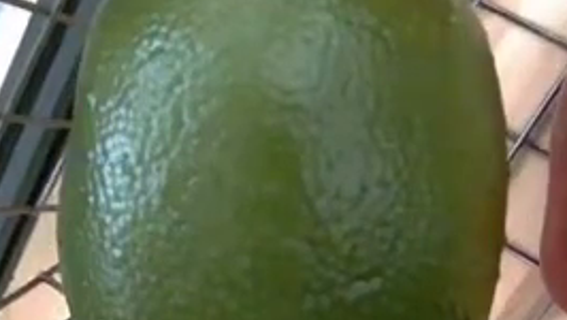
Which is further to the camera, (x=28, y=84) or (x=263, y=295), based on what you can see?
(x=28, y=84)

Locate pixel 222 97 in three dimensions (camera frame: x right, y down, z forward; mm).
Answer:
(-6, -6, 66)

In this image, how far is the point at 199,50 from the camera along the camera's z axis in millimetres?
67

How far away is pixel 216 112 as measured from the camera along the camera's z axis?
0.216 ft

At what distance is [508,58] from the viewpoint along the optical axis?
18.7 centimetres

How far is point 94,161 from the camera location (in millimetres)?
70

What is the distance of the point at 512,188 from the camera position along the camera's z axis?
7.46 inches

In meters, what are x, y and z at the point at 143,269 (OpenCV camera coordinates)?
(-0.014, 0.011, 0.067)

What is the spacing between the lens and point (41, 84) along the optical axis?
194 mm

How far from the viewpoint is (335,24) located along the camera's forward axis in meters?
0.07

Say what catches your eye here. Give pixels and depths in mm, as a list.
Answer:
- green lime (284, 182): 66 mm

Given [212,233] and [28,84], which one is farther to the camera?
[28,84]

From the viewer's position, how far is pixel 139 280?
0.221 feet
